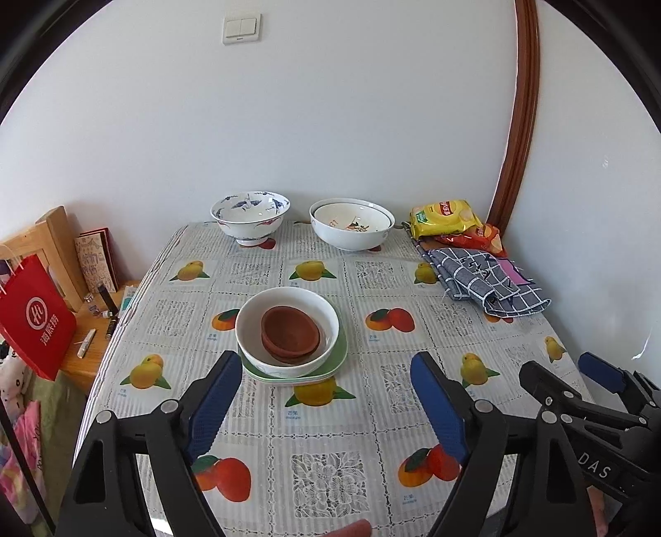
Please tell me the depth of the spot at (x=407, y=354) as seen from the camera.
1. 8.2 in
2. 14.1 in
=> 2. 14.1 in
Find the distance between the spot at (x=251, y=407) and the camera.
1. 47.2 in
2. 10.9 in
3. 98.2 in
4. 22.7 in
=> 2. 10.9 in
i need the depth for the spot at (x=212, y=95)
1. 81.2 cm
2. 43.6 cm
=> 2. 43.6 cm
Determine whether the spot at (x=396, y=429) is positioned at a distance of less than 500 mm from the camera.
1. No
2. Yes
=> 2. Yes
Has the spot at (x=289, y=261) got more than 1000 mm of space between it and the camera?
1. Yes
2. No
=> 2. No
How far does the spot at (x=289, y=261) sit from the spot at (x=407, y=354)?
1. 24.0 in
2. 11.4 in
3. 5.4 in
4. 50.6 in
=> 2. 11.4 in
